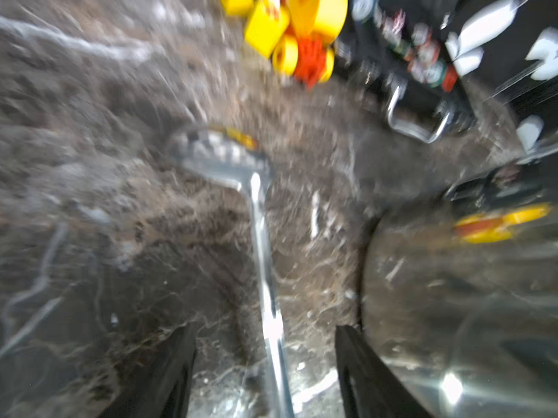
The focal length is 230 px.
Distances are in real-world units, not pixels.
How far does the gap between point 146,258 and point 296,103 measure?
189 mm

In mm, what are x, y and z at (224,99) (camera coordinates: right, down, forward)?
(-46, -87, 193)

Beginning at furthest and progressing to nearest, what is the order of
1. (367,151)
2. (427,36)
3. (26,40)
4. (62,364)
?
(427,36) > (367,151) > (26,40) > (62,364)

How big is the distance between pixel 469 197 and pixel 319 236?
10.4 cm

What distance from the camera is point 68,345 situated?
0.104 m

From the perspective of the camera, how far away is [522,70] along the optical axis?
0.615m

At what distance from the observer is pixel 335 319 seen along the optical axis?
181 millimetres

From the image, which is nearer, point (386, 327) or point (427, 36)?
point (386, 327)

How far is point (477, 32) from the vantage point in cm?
51.5

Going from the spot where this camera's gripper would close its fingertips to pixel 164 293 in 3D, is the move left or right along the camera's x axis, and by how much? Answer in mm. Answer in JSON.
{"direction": "left", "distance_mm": 59}

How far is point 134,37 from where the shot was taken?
0.553 ft

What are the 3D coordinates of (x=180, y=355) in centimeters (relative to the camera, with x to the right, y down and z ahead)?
(-3.9, 5.3, 9.0)

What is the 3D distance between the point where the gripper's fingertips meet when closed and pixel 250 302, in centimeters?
5.9

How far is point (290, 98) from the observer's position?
0.771 ft

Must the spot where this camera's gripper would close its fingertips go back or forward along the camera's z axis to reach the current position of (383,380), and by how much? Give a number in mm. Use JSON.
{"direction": "back", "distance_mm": 22}

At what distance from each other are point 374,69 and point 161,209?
0.264 metres

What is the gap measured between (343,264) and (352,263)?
0.010 meters

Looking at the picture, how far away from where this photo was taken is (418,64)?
354mm

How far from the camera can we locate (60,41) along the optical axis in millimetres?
141

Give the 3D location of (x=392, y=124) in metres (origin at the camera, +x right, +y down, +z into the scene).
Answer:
(0.142, -0.101, 0.305)

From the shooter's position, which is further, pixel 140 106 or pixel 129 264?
pixel 140 106

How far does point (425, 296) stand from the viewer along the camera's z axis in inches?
6.16

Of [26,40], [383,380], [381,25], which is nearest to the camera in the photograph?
[383,380]

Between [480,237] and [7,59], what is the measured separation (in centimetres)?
29.2

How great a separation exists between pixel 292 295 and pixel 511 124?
0.767m

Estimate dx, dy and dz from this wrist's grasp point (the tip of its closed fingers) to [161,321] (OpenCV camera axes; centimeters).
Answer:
(-5.8, 0.9, 2.9)

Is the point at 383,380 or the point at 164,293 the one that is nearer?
the point at 383,380
